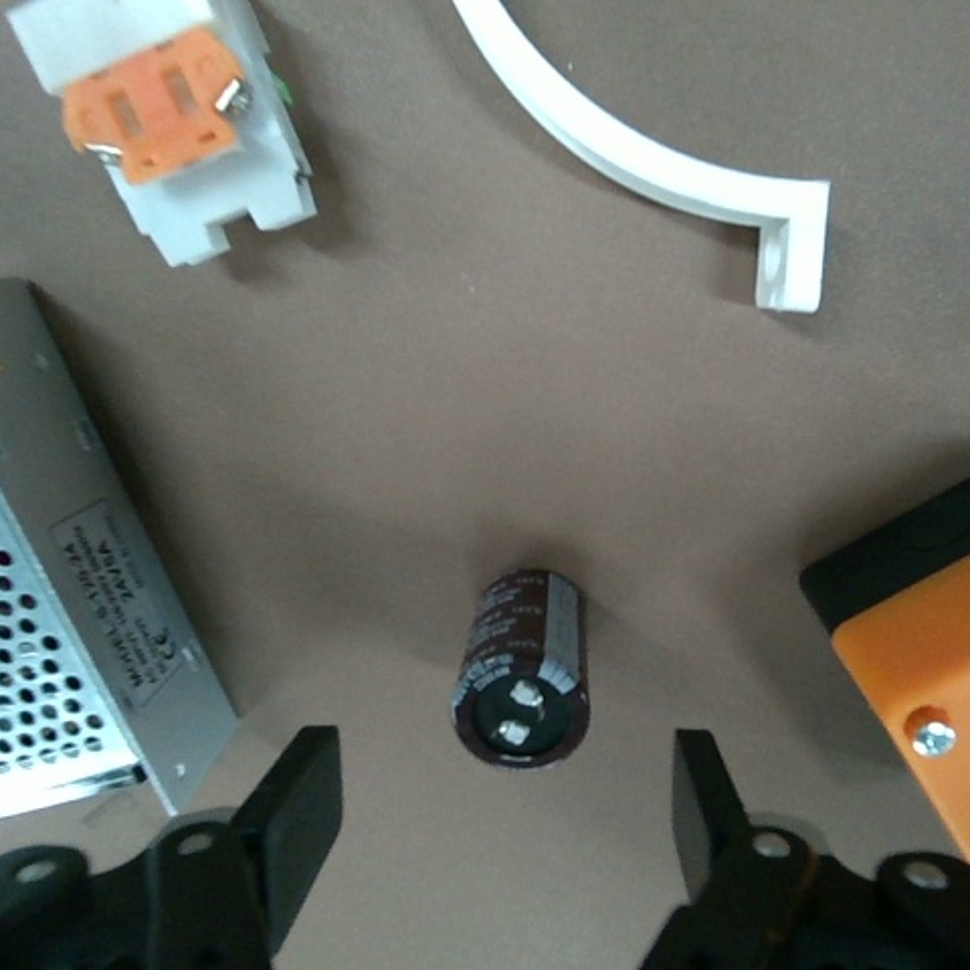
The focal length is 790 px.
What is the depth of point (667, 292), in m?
0.182
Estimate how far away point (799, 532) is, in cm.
20.0
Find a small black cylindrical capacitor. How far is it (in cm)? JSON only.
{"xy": [522, 682], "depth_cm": 16.2}
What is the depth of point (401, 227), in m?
0.178
